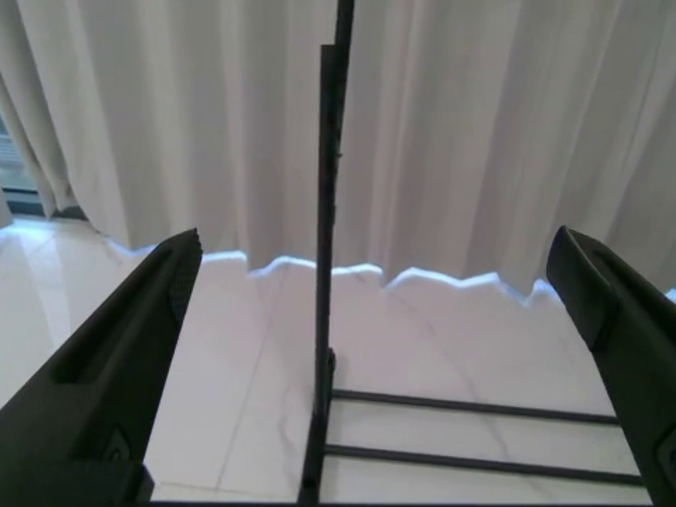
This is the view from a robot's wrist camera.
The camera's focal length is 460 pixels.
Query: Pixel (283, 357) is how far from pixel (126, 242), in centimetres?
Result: 69.0 centimetres
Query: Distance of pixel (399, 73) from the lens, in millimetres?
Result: 1137 millimetres
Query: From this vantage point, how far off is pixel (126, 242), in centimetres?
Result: 145.1 centimetres
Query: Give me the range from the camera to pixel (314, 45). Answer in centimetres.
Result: 112.3 centimetres
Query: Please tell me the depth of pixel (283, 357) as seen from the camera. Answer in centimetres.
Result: 113.3 centimetres
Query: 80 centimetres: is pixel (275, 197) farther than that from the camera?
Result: Yes
